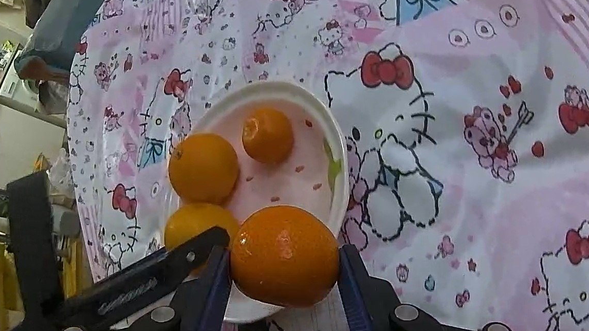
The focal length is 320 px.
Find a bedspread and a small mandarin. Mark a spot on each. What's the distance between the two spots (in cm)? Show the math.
Bedspread: at (492, 9), depth: about 16.7 cm
Small mandarin: at (267, 130), depth: about 23.9 cm
Offset in the image plane: about 18.1 cm
Depth offset = 23.9 - 16.7 = 7.2 cm
Total distance = sqrt(offset in the image plane^2 + depth offset^2) = sqrt(18.1^2 + 7.2^2) = 19.5 cm
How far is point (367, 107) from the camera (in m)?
0.215
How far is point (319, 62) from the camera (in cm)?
25.3
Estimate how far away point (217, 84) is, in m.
0.319
